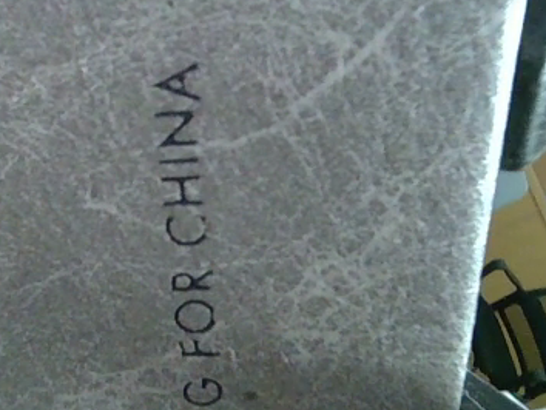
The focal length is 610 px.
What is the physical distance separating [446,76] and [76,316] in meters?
0.046

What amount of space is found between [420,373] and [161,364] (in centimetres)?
3.0

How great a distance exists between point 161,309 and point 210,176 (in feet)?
0.055

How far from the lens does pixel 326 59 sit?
0.190 feet

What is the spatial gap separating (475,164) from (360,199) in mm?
12

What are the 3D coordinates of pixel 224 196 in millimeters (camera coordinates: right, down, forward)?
(-5, -1, 62)

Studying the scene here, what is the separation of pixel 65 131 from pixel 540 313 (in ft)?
10.724

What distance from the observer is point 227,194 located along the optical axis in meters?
0.063

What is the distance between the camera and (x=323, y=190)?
0.064 meters

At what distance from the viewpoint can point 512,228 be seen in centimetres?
386.0

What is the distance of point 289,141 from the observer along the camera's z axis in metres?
0.061

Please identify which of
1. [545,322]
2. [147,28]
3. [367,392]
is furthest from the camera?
[545,322]

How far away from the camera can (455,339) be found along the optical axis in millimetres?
73

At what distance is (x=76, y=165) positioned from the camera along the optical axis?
5.9 cm

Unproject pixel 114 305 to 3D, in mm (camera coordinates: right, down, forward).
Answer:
(-18, 11, 66)

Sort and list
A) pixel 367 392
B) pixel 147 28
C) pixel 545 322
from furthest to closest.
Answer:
pixel 545 322 → pixel 367 392 → pixel 147 28

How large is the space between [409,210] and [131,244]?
2.9 cm

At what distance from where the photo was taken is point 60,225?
6.1 centimetres

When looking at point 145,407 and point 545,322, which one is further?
point 545,322

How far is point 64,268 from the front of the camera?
64 mm

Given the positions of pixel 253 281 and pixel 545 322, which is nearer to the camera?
pixel 253 281

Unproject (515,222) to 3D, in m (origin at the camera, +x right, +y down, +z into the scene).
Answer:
(1.440, 0.100, 3.867)
